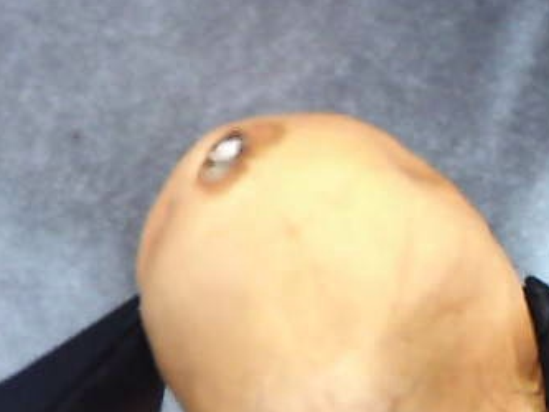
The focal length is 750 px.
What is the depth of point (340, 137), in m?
0.105
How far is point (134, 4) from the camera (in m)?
0.131
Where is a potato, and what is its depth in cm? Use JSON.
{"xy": [340, 325], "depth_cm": 9.1}
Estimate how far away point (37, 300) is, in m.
0.140
